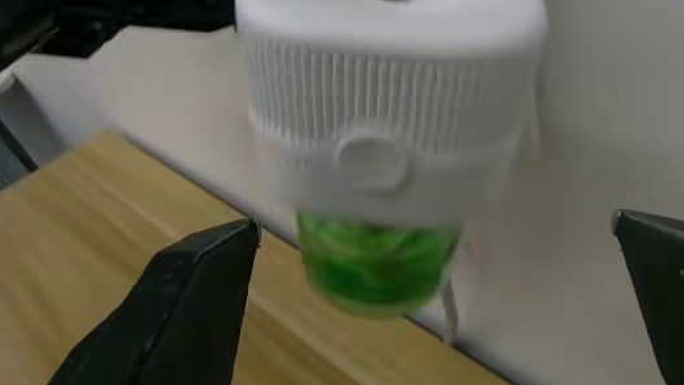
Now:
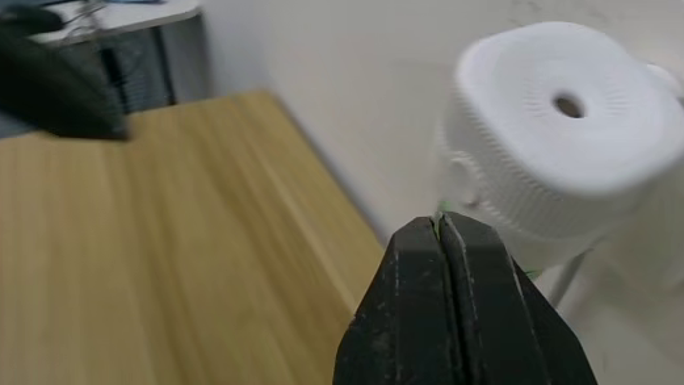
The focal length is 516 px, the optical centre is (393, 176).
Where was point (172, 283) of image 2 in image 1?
hidden
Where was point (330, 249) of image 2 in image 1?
hidden
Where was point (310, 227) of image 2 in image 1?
hidden
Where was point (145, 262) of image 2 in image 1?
[34, 347]
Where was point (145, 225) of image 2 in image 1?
[22, 311]
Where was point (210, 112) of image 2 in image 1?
[57, 175]
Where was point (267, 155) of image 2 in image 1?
[131, 195]
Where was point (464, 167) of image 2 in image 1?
moved
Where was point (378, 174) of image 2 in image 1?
[237, 170]
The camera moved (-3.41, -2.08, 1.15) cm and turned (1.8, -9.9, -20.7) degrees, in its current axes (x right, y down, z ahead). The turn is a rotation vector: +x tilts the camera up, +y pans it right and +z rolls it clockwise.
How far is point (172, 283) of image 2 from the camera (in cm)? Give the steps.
Match in image 1: hidden, so can't triangulate
Estimated depth ~ 42.4 cm
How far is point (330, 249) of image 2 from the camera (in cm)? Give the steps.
Match in image 1: hidden, so can't triangulate
Estimated depth ~ 45.5 cm
